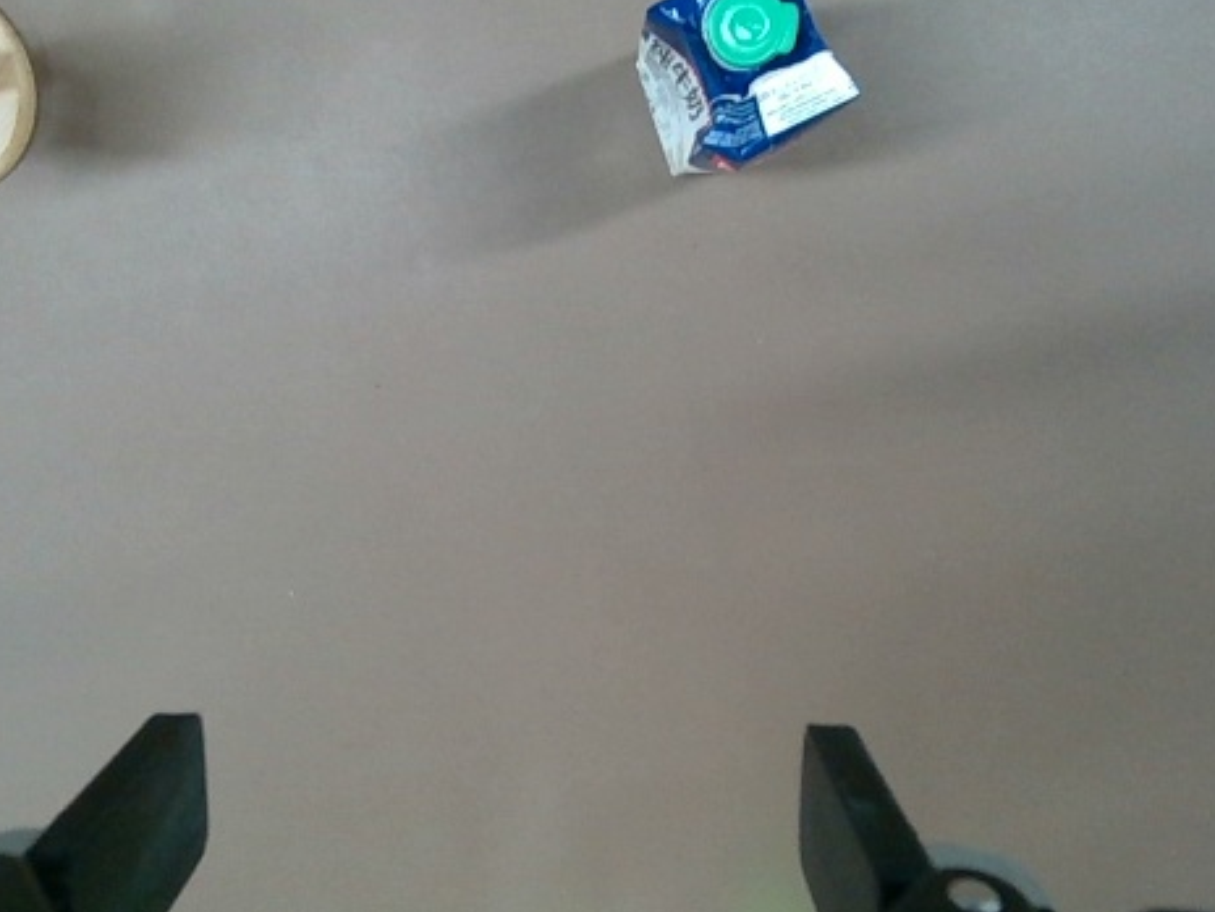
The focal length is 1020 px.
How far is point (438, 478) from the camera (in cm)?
65.3
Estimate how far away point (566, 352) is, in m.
0.631
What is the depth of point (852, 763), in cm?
13.4
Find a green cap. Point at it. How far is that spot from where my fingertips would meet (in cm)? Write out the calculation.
Where the fingertips would meet: pixel (504, 780), depth ≈ 16.4 cm
Green cap: pixel (750, 24), depth ≈ 40.1 cm
Ahead = object depth - fingertip depth = 40.1 - 16.4 = 23.7 cm
Right of the fingertips ≈ 8.2 cm
Down from the fingertips ≈ -20.9 cm
Straight-line distance = √(ahead² + right² + down²) = √(23.7² + 8.2² + (-20.9)²) = 32.6 cm
